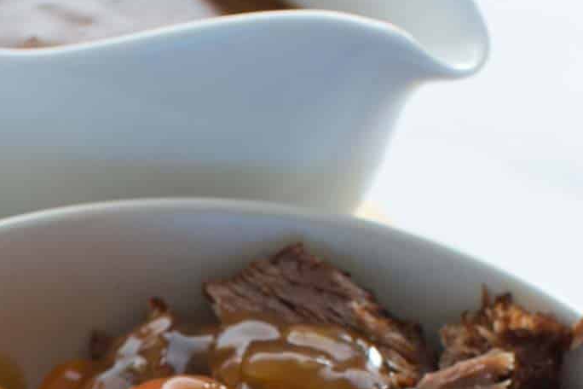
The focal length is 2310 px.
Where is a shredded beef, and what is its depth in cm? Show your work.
Position in the image: (320, 304)
Endpoints: (209, 281), (429, 353)
Size in the image = √((429 − 209)² + (353 − 281)²) = 231 px
True size ≈ 4.7 cm
Depth = focal length × true size / size in the image = 2310 × 4.7 / 231 = 47.0 cm
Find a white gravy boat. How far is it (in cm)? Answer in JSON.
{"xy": [89, 92], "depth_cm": 49.6}
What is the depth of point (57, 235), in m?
0.484
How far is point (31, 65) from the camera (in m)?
0.497
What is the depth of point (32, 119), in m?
0.505
